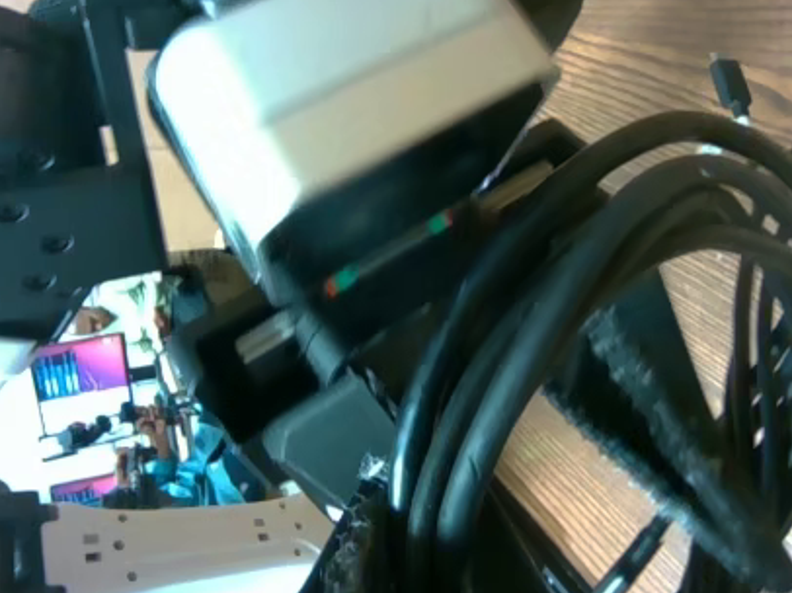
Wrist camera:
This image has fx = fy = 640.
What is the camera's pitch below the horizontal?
25°.

